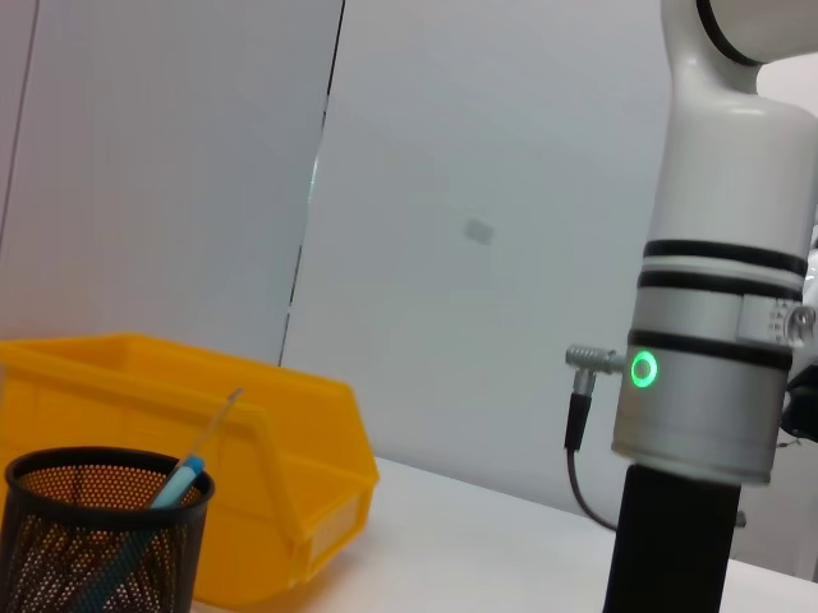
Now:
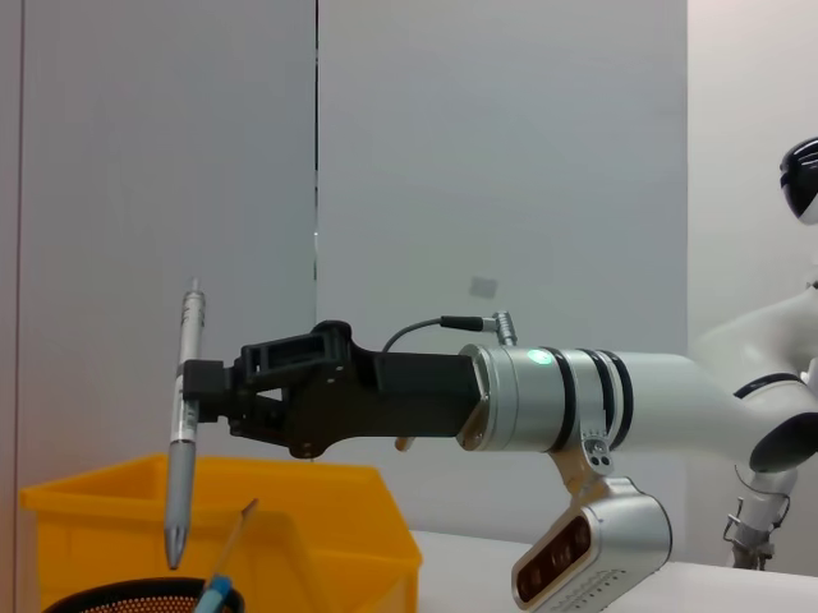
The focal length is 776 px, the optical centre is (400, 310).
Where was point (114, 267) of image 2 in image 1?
[116, 135]
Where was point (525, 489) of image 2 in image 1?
[482, 434]
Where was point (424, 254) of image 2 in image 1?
[427, 187]
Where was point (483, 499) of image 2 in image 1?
[439, 437]
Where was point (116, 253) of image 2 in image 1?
[121, 121]
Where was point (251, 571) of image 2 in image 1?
[216, 460]
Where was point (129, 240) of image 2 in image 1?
[136, 111]
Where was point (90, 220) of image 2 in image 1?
[100, 81]
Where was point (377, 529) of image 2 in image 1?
[341, 443]
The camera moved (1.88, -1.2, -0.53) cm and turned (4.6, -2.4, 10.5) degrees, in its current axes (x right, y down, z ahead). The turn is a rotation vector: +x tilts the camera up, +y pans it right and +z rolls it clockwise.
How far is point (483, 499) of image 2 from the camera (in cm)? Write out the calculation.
Match in image 1: (439, 437)
Lens distortion: small
Without the rotation = (439, 437) rotated by (-4.6, 2.4, -10.5) degrees = (501, 490)
Disparity in x = 501 − 483 = 18 px
Pixels from centre = 501 − 400 = 101 px
Depth = (focal length × move right − pixels from centre × move ahead) / disparity = (776 × 1.88 − 101 × (-0.53)) / 18 = (1458.88 − (-53.53)) / 18 = 1512.41 / 18 = 84.0 cm
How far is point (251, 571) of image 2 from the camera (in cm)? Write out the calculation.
Match in image 1: (216, 460)
Lens distortion: small
Without the rotation = (216, 460) rotated by (-4.6, 2.4, -10.5) degrees = (283, 553)
Disparity in x = 283 − 251 = 32 px
Pixels from centre = 283 − 400 = -117 px
Depth = (focal length × move right − pixels from centre × move ahead) / disparity = (776 × 1.88 − (-117) × (-0.53)) / 32 = (1458.88 − 62.01) / 32 = 1396.87 / 32 = 43.7 cm
